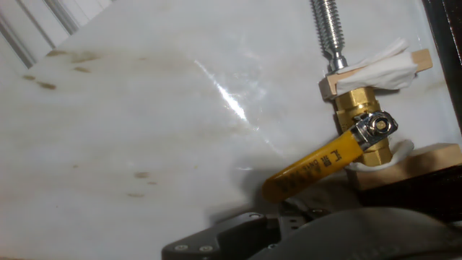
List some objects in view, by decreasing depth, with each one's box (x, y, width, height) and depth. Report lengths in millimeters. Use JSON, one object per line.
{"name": "threaded metal rod", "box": [311, 0, 36, 72], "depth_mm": 246}
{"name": "wooden block", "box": [319, 49, 114, 50], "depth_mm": 236}
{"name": "wooden block", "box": [348, 144, 114, 47], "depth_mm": 235}
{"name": "white cloth", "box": [336, 39, 81, 56], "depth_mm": 228}

